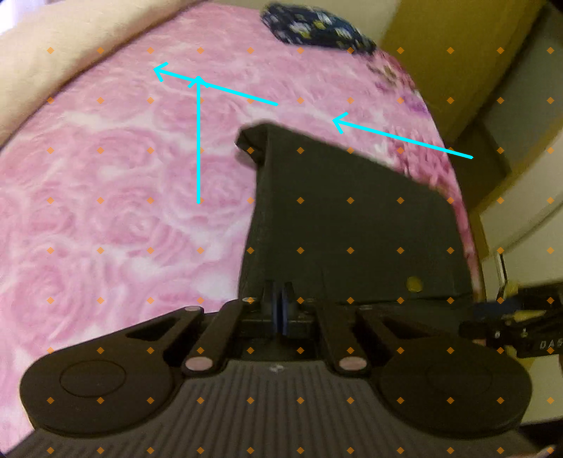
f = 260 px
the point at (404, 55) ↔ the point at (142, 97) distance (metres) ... 1.616
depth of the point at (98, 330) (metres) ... 0.169
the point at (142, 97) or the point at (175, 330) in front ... point at (175, 330)
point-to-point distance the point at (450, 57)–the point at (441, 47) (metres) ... 0.094
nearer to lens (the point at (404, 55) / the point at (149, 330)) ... point at (149, 330)
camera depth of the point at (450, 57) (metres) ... 1.108
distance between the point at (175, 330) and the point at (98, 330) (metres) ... 0.159
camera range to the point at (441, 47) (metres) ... 1.087
